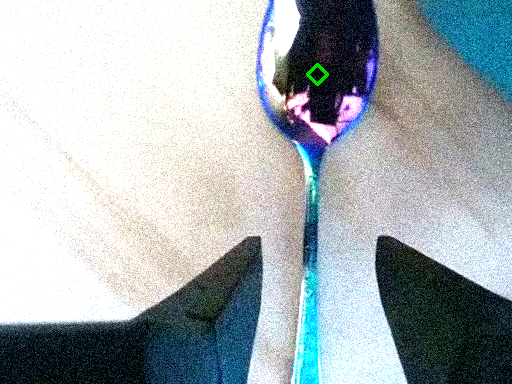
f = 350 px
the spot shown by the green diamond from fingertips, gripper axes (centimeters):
left by 0.3, up by 5.2 and forward by 1.0
